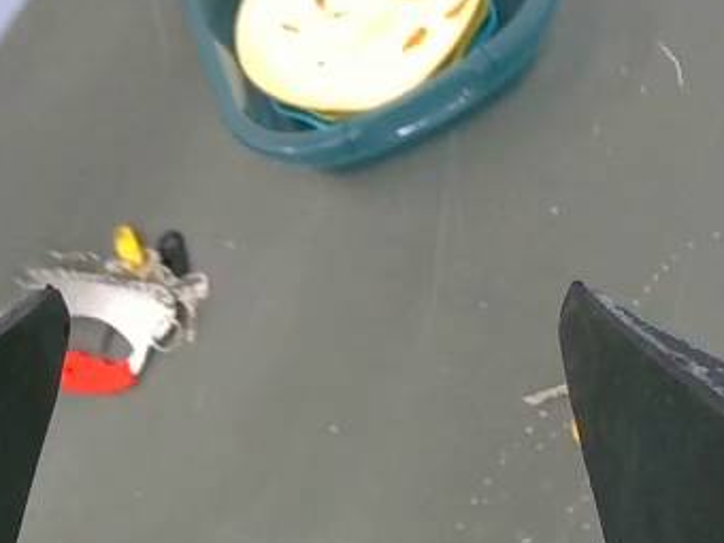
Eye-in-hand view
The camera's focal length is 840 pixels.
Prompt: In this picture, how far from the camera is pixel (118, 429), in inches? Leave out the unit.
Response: 23.3

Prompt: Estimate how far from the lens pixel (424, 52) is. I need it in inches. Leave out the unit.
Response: 23.1

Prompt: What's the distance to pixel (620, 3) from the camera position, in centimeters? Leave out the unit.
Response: 59.4

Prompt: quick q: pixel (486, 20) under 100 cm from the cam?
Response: yep

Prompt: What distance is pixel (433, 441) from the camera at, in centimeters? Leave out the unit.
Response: 51.1

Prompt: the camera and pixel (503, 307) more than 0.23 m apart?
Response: yep

